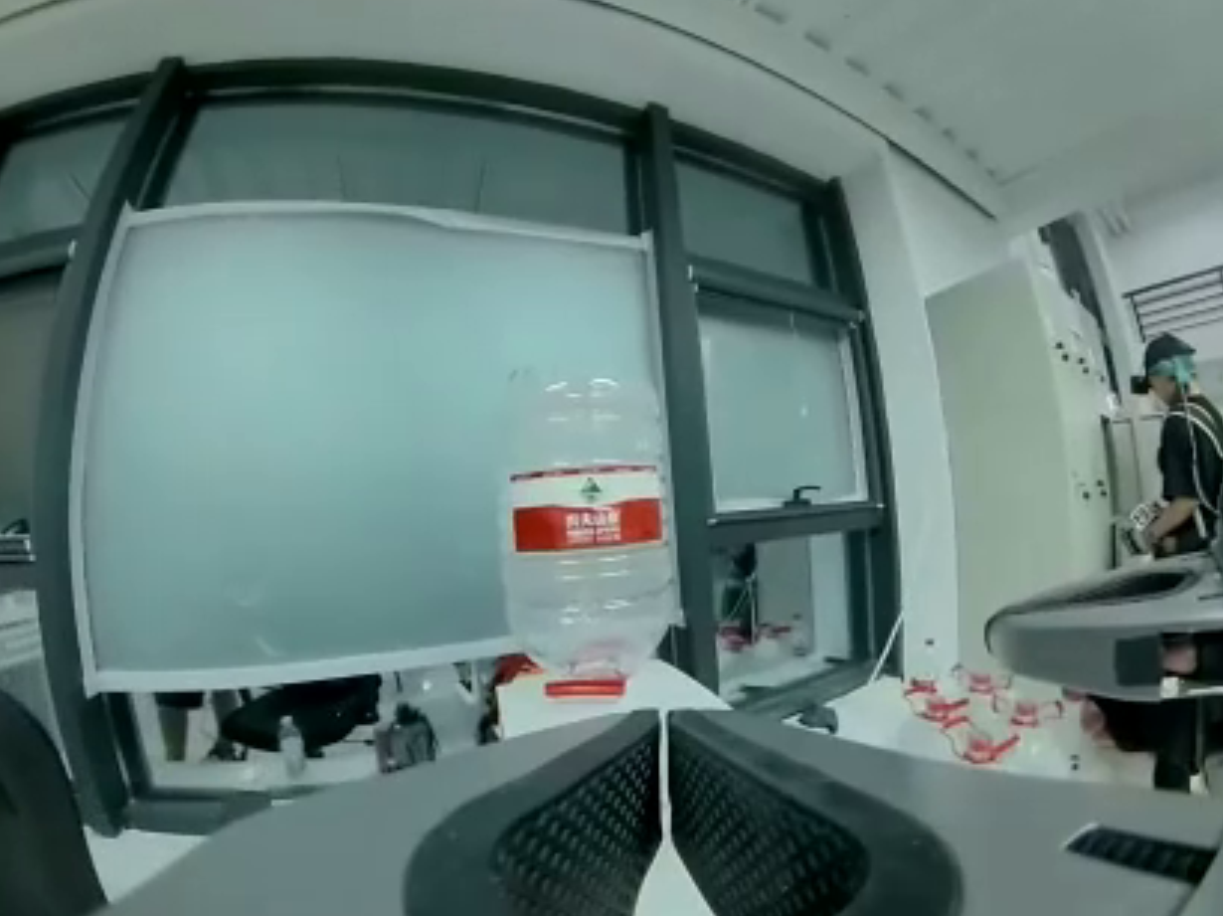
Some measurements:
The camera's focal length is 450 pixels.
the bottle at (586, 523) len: 399 mm
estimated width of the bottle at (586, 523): 206 mm
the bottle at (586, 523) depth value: 532 mm
